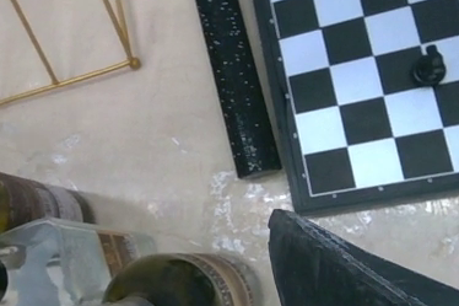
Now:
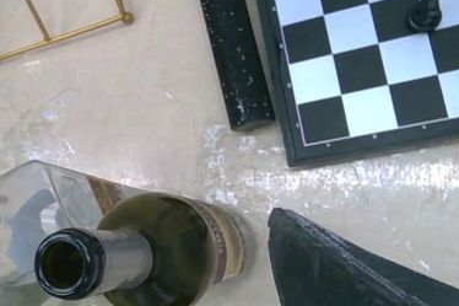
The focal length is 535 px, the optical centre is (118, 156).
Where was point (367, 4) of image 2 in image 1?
[372, 56]
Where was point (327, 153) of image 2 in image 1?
[333, 203]
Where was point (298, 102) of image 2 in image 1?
[305, 152]
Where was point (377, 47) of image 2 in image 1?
[382, 99]
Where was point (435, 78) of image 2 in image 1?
[440, 131]
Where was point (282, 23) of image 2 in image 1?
[288, 74]
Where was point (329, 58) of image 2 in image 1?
[335, 109]
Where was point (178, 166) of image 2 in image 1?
[185, 212]
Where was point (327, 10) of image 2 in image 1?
[332, 61]
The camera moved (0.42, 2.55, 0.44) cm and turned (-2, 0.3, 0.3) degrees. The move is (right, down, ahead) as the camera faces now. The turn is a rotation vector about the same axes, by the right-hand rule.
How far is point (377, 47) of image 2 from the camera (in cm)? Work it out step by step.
Match in image 1: (382, 99)
Lens distortion: small
With the camera's turn undone = (382, 99) rotated by (2, -0.3, -0.3) degrees = (379, 79)
Parallax in y = 79 − 47 = 32 px
Pixels from centre = 79 − 156 = -77 px
Depth = (focal length × move down − pixels from centre × move ahead) ÷ parallax = (535 × 2.55 − (-77) × 0.44) ÷ 32 = (1364.25 − (-33.88)) ÷ 32 = 1398.13 ÷ 32 = 43.7 cm
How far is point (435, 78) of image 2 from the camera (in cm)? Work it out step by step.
Match in image 1: (440, 131)
Lens distortion: small
With the camera's turn undone = (440, 131) rotated by (2, -0.3, -0.3) degrees = (437, 111)
Parallax in y = 111 − 78 = 33 px
Pixels from centre = 111 − 156 = -45 px
Depth = (focal length × move down − pixels from centre × move ahead) ÷ parallax = (535 × 2.55 − (-45) × 0.44) ÷ 33 = (1364.25 − (-19.8)) ÷ 33 = 1384.05 ÷ 33 = 41.9 cm
